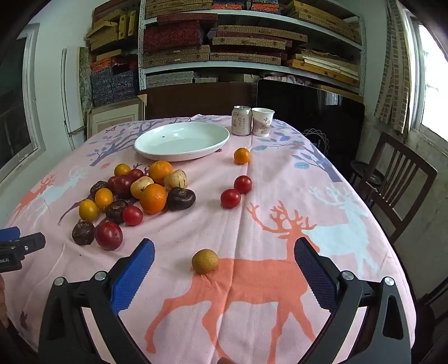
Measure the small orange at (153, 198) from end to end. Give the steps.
True span ~ 4.5 cm
Edges: (148, 213), (159, 184)
Span in the image = sqrt((159 - 148)**2 + (213 - 184)**2) = 31 px
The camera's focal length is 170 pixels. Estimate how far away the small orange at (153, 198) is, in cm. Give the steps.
Distance = focal length * true span / span in the image = 170 * 4.5 / 31 = 24.7 cm
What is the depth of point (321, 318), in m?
0.12
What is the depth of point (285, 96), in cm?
104.3
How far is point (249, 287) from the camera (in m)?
0.16
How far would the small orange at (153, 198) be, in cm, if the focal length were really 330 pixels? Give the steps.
Distance = focal length * true span / span in the image = 330 * 4.5 / 31 = 47.9 cm
